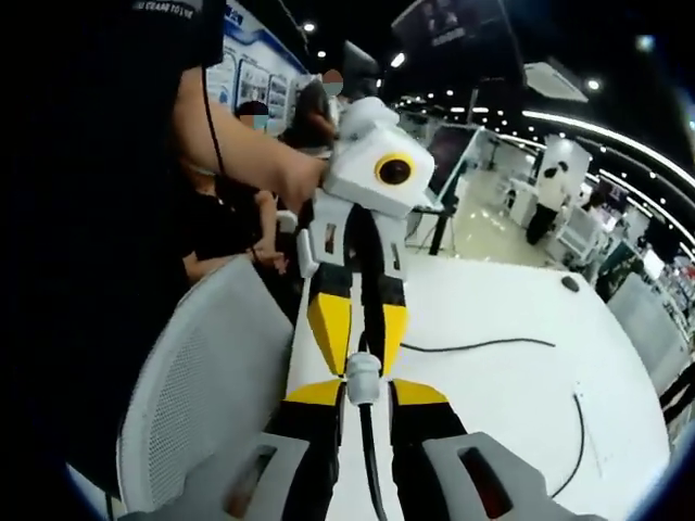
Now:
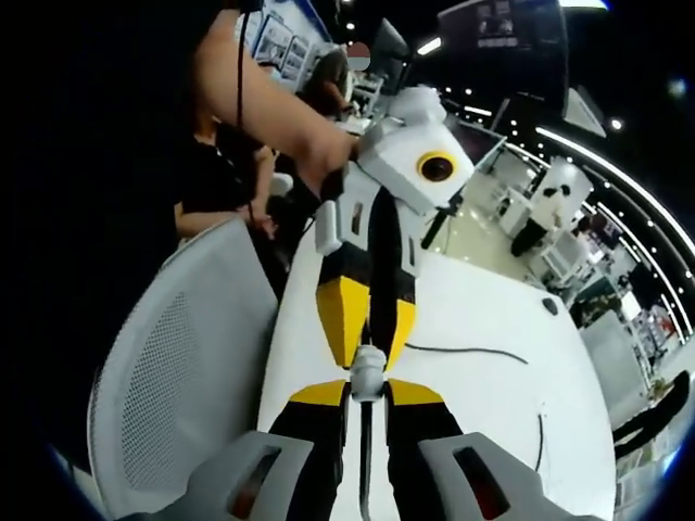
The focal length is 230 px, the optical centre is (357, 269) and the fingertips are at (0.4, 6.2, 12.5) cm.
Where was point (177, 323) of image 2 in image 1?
[197, 353]
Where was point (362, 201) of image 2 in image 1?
[333, 222]
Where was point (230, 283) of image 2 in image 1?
[243, 316]
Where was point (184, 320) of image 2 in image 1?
[203, 350]
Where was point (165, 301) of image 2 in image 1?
[183, 334]
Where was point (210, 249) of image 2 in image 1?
[217, 288]
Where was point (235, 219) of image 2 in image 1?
[236, 259]
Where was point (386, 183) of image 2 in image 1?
[354, 199]
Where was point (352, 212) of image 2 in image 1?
[324, 234]
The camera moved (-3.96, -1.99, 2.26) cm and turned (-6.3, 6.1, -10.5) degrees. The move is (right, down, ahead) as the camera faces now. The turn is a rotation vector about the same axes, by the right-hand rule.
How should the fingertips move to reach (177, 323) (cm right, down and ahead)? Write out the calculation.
Match in image 1: (197, 353)
Lens distortion: large, but it mostly cancels out here
Without the rotation = (197, 353) rotated by (6.3, -6.1, 10.5) degrees = (151, 297)
Parallax in x = 151 − 177 = -26 px
Pixels from centre = 151 − 357 = -206 px
Depth = (focal length × move right − pixels from centre × move ahead) / parallax = (230 × (-3.96) − (-206) × 2.26) / (-26) = (-910.8 − (-465.56)) / (-26) = -445.24 / (-26) = 17.1 cm
Right of the camera ≈ -17.7 cm
Down from the camera ≈ 5.4 cm
From the fingertips = (right, down, depth) − fingertips = (-17.7, 5.4, 17.1) − (0.4, 6.2, 12.5) = (-18.1, -0.8, 4.6) cm
Would the fingertips close on that exact spot? no
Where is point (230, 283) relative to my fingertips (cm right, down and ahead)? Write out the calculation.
Match in image 1: (243, 316)
Lens distortion: large, but it mostly cancels out here
Without the rotation = (243, 316) rotated by (6.3, -6.1, 10.5) degrees = (208, 268)
Parallax in x = 208 − 230 = -22 px
Pixels from centre = 208 − 357 = -149 px
Depth = (focal length × move right − pixels from centre × move ahead) / parallax = (230 × (-3.96) − (-149) × 2.26) / (-22) = (-910.8 − (-336.74)) / (-22) = -574.06 / (-22) = 26.1 cm
Right of the camera ≈ -16.1 cm
Down from the camera ≈ 1.8 cm
From the fingertips = (right, down, depth) − fingertips = (-16.1, 1.8, 26.1) − (0.4, 6.2, 12.5) = (-16.5, -4.4, 13.6) cm
Would the fingertips close on that exact spot? no
